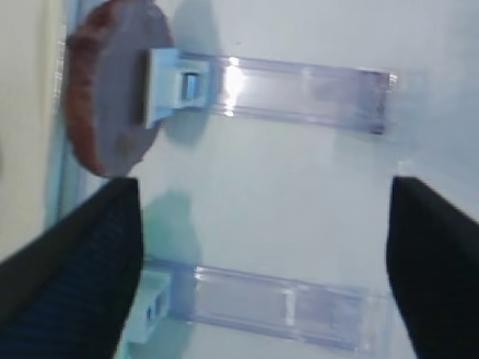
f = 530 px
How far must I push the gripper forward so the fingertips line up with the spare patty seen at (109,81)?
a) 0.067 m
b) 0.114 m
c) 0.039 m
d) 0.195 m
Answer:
b
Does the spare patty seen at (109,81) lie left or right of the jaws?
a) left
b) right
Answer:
a
